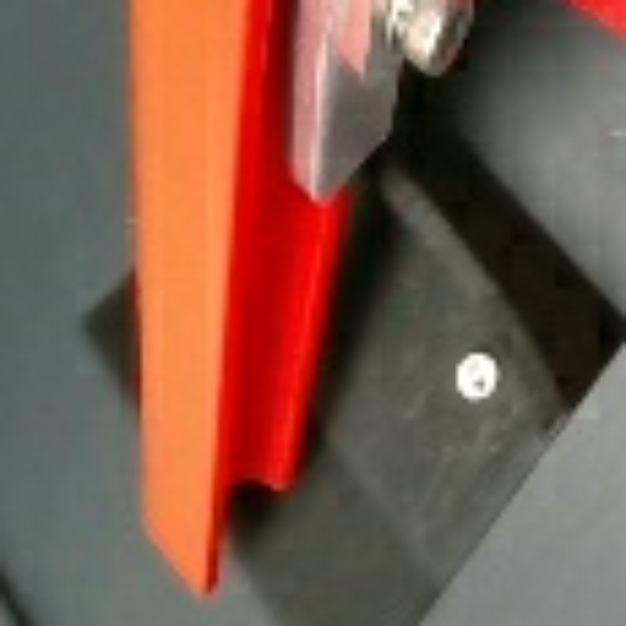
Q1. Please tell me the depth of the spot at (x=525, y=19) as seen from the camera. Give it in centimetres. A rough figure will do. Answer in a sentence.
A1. It's about 23 centimetres away.

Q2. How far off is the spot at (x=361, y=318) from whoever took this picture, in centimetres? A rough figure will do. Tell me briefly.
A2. Somewhere near 25 centimetres.

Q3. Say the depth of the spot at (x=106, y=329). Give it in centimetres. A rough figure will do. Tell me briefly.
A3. Around 27 centimetres.

